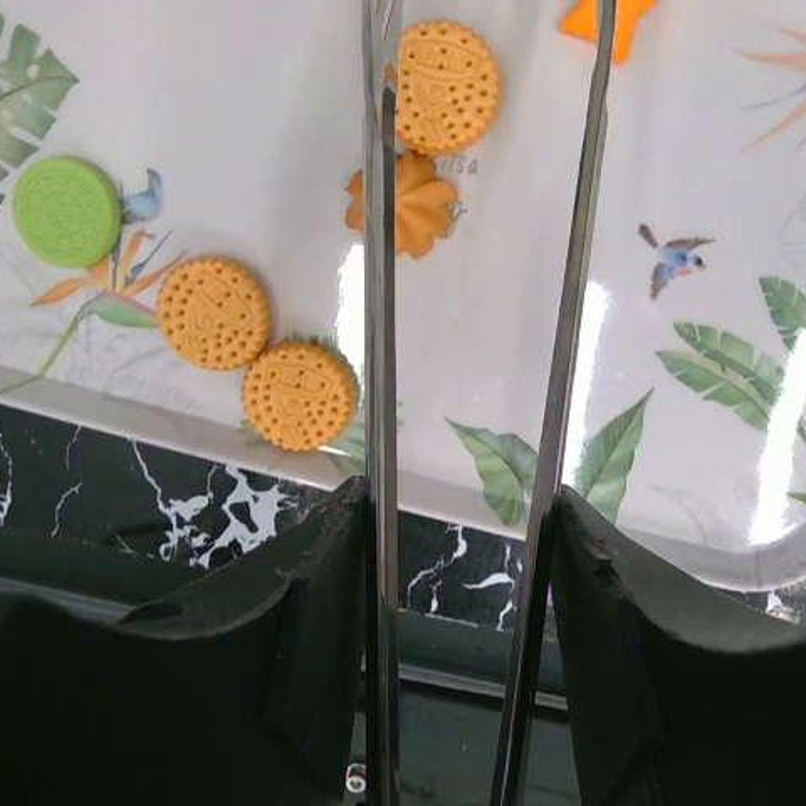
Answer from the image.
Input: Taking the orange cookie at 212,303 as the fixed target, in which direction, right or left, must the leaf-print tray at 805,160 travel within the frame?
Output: Left.
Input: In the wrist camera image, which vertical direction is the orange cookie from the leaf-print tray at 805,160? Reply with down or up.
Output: Down.
